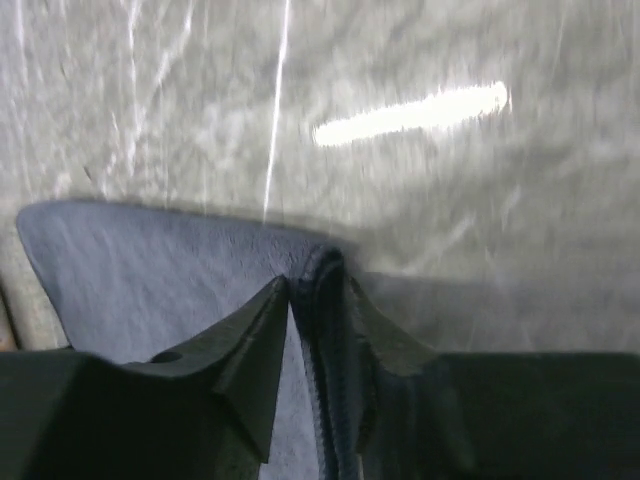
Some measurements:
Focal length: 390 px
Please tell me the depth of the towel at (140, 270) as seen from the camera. I'd estimate 0.23 m.
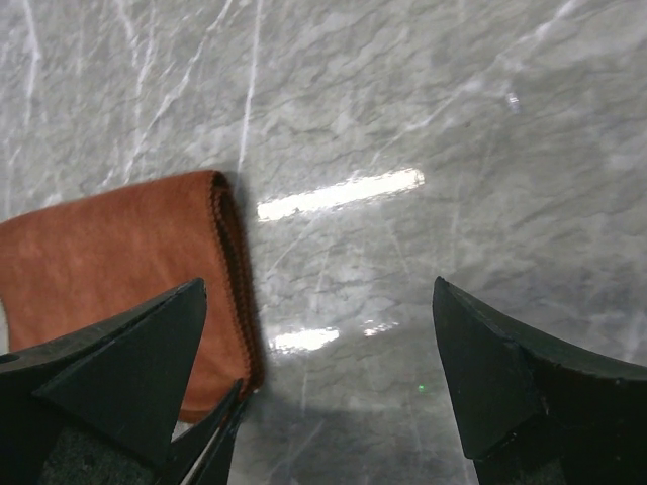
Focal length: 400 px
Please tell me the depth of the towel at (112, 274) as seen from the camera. I'd estimate 0.31 m.
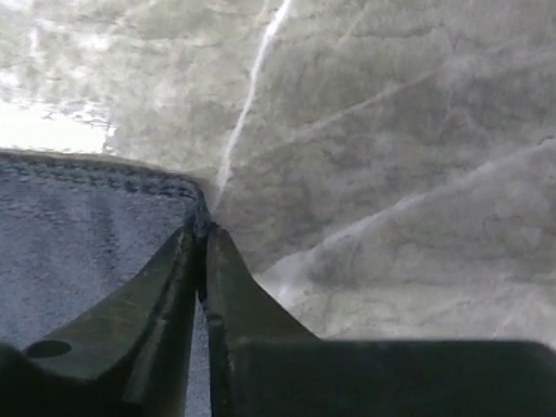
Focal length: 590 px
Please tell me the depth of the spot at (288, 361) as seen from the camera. I'd estimate 0.03 m.
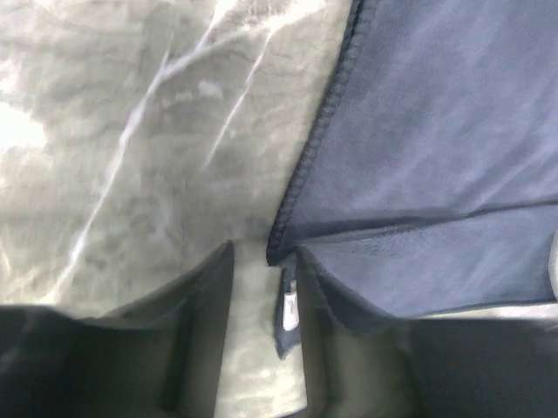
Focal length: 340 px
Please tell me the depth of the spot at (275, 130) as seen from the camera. I'd estimate 0.14 m.
